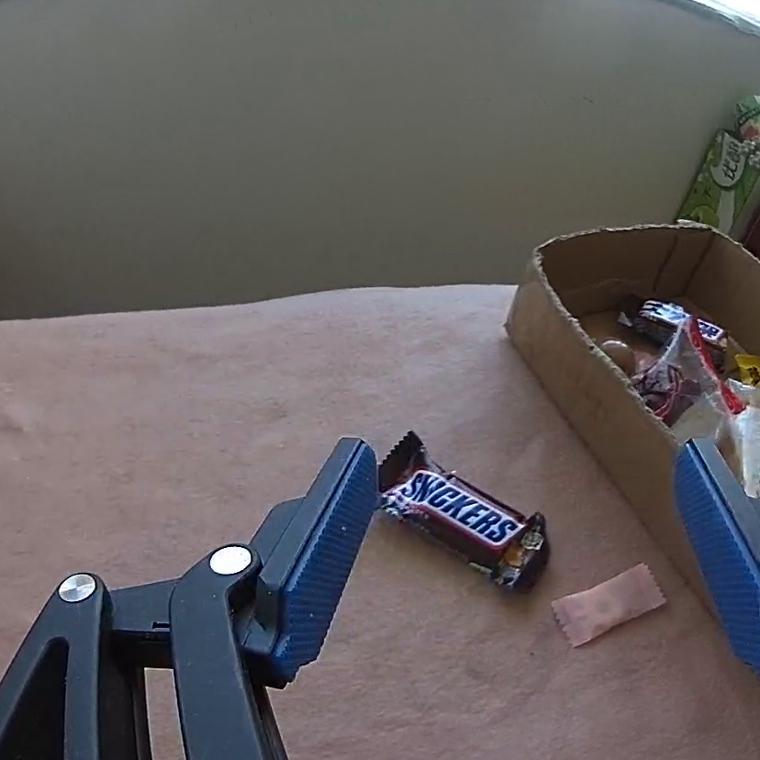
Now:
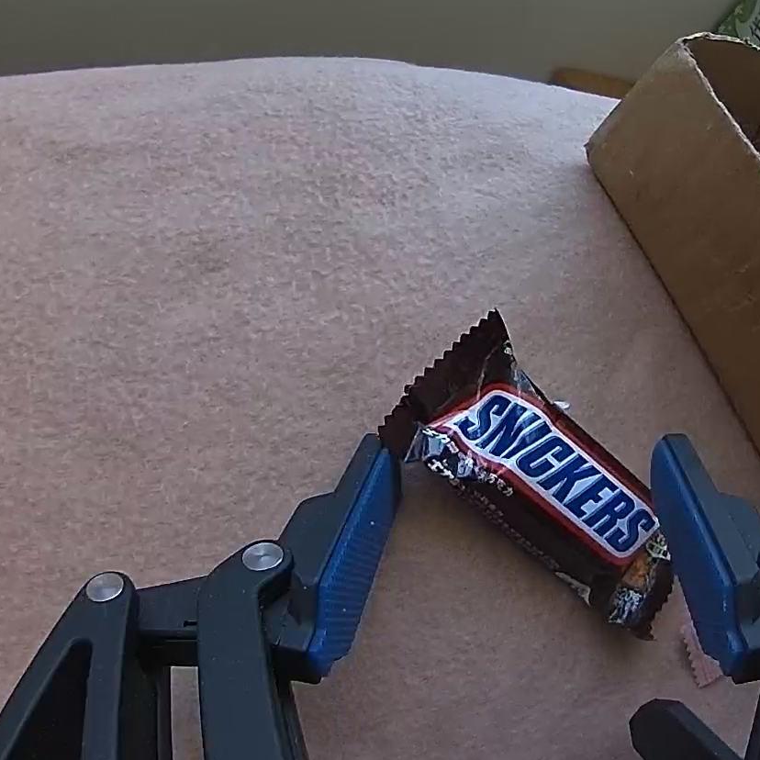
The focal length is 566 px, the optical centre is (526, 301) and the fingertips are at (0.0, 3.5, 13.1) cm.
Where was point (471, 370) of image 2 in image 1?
[405, 462]
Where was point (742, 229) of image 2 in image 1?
[574, 363]
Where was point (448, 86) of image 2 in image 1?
[412, 301]
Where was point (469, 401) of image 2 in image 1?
[406, 478]
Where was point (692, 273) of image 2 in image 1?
[566, 394]
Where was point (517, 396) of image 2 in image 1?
[428, 471]
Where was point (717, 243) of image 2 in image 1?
[568, 374]
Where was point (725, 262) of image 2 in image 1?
[574, 384]
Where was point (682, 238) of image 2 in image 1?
[555, 374]
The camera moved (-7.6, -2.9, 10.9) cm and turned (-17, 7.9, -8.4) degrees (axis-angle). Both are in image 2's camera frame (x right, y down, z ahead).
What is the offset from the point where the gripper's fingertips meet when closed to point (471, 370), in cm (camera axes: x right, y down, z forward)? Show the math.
In image 1: (405, 462)
Lens distortion: too large to triangulate
Depth ≈ 12.5 cm
Right of the camera = (x - centre x) · depth / focal length = (471 - 526) · 12.5 / 566 = -1.2 cm
Down from the camera = (y - centre y) · depth / focal length = (370 - 301) · 12.5 / 566 = 1.5 cm
From the fingertips = (right, down, depth) - fingertips = (-1.2, 1.5, 12.5) - (0.0, 3.5, 13.1) = (-1.2, -2.0, -0.6) cm
Between the fingers? no
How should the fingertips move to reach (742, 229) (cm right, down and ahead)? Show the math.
In image 1: (574, 363)
Lens distortion: small
Without the rotation = (574, 363) rotated by (17, -7.9, 8.4) degrees = (498, 195)
Shift in x = 498 - 742 = -244 px
Pixels from centre = 498 - 526 = -28 px
Depth = (focal length · move right - pixels from centre · move ahead) / shift = (566 · (-7.6) - (-28) · 10.9) / (-244) = (-4301.6 - (-305.2)) / (-244) = -3996.4 / (-244) = 16.4 cm
Right of the camera ≈ 6.6 cm
Down from the camera ≈ -2.2 cm
From the fingertips = (right, down, depth) - fingertips = (6.6, -2.2, 16.4) - (0.0, 3.5, 13.1) = (6.6, -5.7, 3.3) cm
Between the fingers? no
